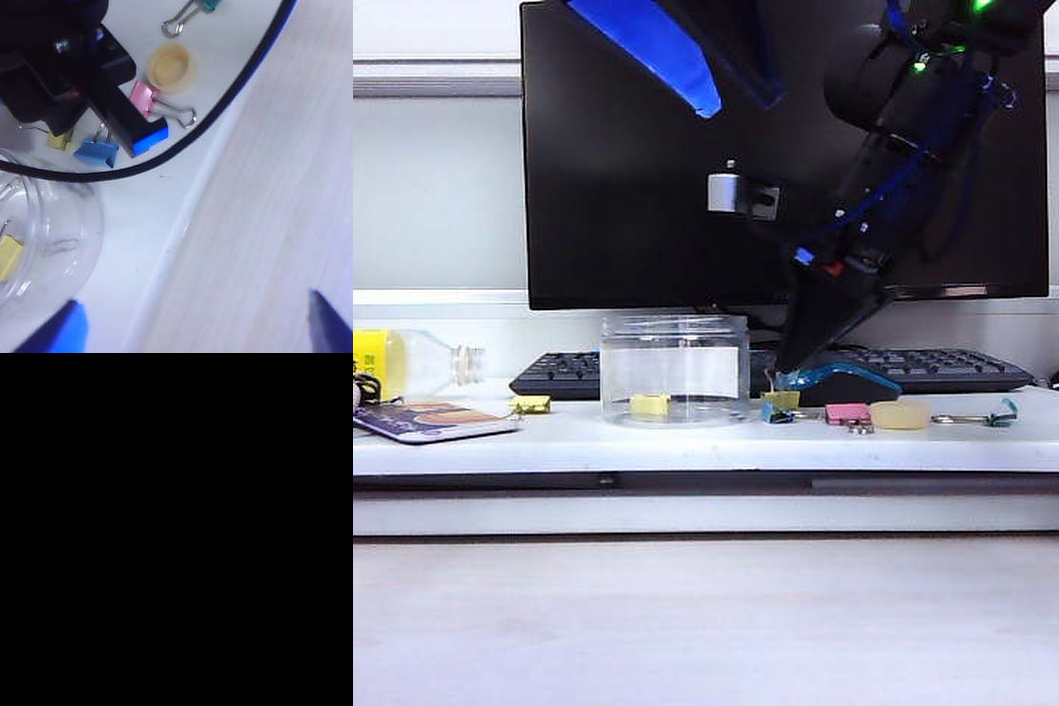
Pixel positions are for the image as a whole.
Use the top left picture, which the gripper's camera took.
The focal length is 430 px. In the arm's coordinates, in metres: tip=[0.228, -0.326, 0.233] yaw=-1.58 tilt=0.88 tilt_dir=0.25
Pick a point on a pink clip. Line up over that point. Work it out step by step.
Pink clip: at (145, 99)
Spot straight below the gripper: (315, 294)
Error right in the picture: about -0.100 m
Error up in the picture: about 0.122 m
Picture right, in the arm's axes = (cos(yaw), sin(yaw)) = (cos(-1.58), sin(-1.58)) = (-0.009, -1.000)
Picture up, in the arm's axes = (-sin(yaw), cos(yaw)) = (1.000, -0.009)
Move = error right * picture right + error up * picture up = -0.100 * (-0.009, -1.000) + 0.122 * (1.000, -0.009) = (0.123, 0.099) m
Goal = tip + move = (0.228, -0.326) + (0.123, 0.099) = (0.351, -0.227) m
Length of the move = sqrt(0.123^2 + 0.099^2) = 0.158 m
Already lined up (within 0.02 m)? 0.158 >= 0.02, so no
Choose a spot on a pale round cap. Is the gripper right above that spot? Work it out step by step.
Pale round cap: at (173, 67)
Spot straight below the gripper: (315, 294)
Error right in the picture: about -0.082 m
Error up in the picture: about 0.144 m
Picture right, in the arm's axes = (cos(yaw), sin(yaw)) = (cos(-1.58), sin(-1.58)) = (-0.009, -1.000)
Picture up, in the arm's axes = (-sin(yaw), cos(yaw)) = (1.000, -0.009)
Move = error right * picture right + error up * picture up = -0.082 * (-0.009, -1.000) + 0.144 * (1.000, -0.009) = (0.145, 0.081) m
Goal = tip + move = (0.228, -0.326) + (0.145, 0.081) = (0.373, -0.245) m
Length of the move = sqrt(0.145^2 + 0.081^2) = 0.166 m
Lined up (within 0.02 m)? 0.166 >= 0.02, so no
